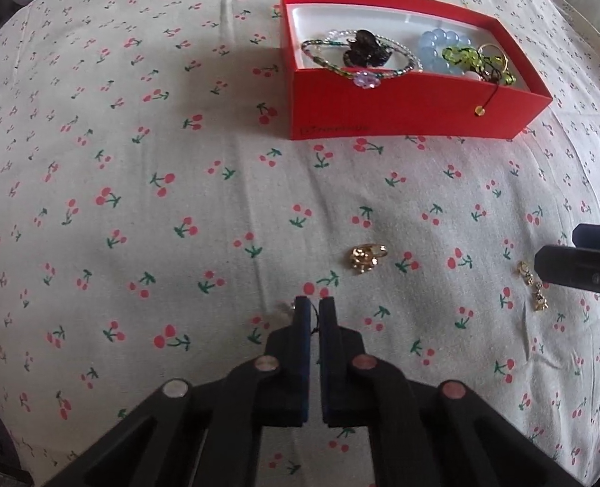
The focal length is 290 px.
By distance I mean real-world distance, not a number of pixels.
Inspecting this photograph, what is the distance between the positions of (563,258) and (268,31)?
0.249 metres

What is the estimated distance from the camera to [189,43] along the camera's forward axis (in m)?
0.176

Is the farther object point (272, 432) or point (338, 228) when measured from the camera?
point (338, 228)

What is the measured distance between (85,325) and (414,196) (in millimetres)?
195

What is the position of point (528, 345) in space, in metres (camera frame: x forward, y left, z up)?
(0.127, -0.135, -0.063)

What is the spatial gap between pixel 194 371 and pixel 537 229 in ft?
0.736

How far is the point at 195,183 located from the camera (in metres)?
0.145

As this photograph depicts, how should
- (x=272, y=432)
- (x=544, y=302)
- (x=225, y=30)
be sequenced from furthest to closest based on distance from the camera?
(x=225, y=30)
(x=544, y=302)
(x=272, y=432)

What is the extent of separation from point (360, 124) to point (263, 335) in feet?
0.410

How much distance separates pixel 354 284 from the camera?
0.141 m

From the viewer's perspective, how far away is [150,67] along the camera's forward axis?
17.0 centimetres

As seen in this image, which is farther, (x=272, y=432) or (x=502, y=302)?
(x=502, y=302)

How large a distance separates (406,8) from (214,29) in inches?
5.90

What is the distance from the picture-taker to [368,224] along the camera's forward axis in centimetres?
14.9

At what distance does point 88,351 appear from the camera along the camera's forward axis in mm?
117

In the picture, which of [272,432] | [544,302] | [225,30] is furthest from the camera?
[225,30]

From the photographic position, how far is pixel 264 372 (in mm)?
74

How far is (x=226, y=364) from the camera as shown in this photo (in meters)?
0.124

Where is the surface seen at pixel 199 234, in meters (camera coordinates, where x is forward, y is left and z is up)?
(0.138, 0.049, 0.004)

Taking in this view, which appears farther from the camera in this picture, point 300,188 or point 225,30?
point 225,30

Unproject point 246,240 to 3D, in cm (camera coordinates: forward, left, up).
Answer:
(13.9, 2.6, 0.1)

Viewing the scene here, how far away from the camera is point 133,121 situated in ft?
0.506

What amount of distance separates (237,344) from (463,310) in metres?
0.117
